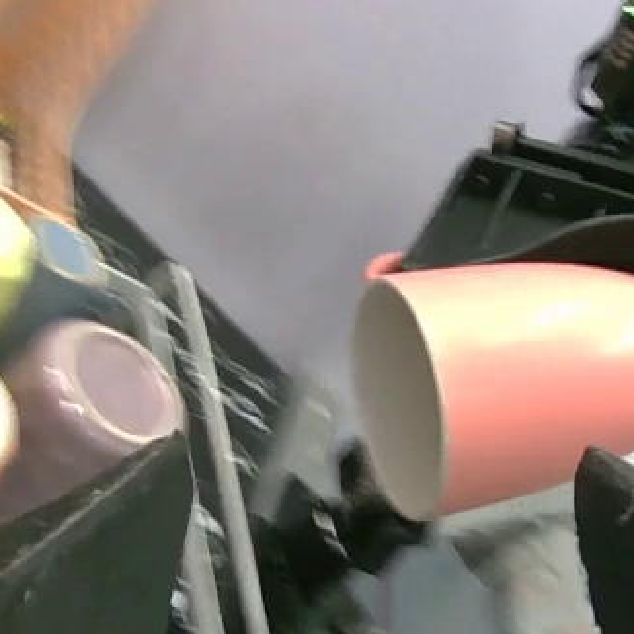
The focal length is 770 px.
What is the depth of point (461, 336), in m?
0.22
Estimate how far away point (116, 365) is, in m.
0.38
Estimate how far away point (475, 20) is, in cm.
69.1
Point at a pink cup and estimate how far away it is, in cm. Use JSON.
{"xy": [494, 371], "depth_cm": 22.3}
